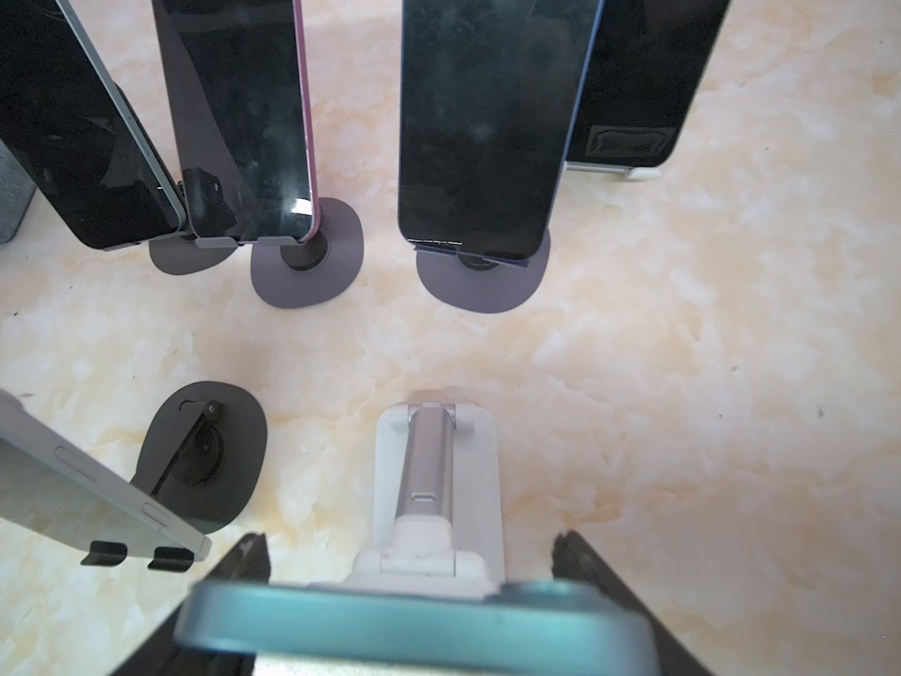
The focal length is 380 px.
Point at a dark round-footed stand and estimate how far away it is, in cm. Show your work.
Position in the image: (486, 287)
Opposite edges: (424, 286), (545, 269)
Size in the image = √((545 - 424)² + (286 - 269)²) = 122 px
True size ≈ 7.5 cm
Depth = focal length · true size / size in the image = 380 · 7.5 / 122 = 23.4 cm
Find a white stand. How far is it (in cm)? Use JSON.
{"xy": [434, 552], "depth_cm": 12.4}
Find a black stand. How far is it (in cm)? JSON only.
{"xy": [205, 442], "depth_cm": 22.7}
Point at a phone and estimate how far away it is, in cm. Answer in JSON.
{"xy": [13, 50], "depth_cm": 17.7}
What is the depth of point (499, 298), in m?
0.233
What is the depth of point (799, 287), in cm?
20.8
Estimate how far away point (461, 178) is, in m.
0.168
